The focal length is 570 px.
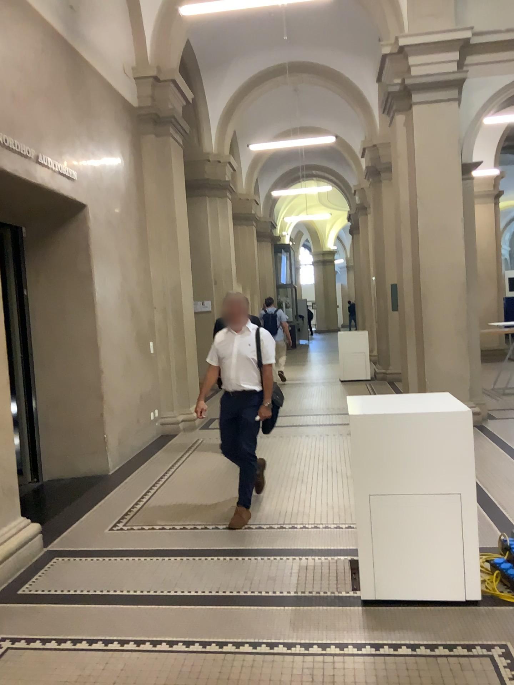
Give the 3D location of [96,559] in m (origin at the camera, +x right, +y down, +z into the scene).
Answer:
(-1.04, 1.46, 3.71)

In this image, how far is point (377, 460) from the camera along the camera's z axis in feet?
9.54

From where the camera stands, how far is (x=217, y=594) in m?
3.14

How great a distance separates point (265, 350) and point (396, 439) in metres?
1.61

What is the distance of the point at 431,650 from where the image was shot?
255 centimetres

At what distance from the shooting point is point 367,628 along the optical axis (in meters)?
2.73

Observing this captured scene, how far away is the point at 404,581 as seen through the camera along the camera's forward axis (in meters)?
2.93

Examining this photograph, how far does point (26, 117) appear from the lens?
4.43 meters

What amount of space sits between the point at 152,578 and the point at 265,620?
0.86m

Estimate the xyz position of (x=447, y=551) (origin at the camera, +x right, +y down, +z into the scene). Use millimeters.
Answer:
(967, 1094, 2889)

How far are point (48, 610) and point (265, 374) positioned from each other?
2.10 metres

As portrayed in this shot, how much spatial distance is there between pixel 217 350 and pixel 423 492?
203cm

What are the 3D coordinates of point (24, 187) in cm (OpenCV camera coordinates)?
(-184, -117, 453)

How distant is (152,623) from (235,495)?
1845mm

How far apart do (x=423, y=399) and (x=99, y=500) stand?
119 inches

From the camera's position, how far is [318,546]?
3713mm

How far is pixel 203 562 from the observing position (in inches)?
141

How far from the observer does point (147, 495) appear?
16.2 feet
